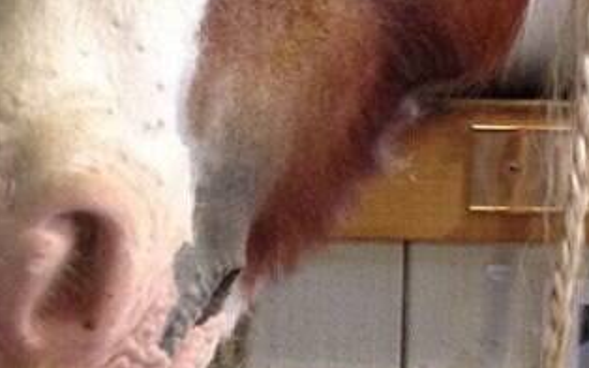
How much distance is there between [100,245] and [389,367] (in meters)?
0.25

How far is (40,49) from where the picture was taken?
0.45m

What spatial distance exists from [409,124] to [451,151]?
44mm

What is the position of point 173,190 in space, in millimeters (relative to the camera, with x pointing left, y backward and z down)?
(36, -460, 2)

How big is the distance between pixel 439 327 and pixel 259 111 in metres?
0.21

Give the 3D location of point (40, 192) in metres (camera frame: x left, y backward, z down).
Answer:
(0.07, -0.43, 0.00)

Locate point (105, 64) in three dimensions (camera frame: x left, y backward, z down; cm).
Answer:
(6, -45, -4)

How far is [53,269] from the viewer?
1.43 feet

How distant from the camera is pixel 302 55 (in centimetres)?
49

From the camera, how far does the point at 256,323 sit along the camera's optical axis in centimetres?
66

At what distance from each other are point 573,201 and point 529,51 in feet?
0.33

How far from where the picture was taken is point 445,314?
2.15ft

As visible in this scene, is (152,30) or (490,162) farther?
(490,162)

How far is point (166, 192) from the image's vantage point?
457mm

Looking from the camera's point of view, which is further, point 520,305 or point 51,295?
point 520,305

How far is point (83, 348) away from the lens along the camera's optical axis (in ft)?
1.49

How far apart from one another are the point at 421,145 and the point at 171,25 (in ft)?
0.55

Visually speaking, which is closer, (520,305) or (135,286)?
(135,286)

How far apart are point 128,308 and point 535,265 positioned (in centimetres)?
25

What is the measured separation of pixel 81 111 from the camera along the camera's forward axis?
1.45ft

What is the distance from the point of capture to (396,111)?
0.55m
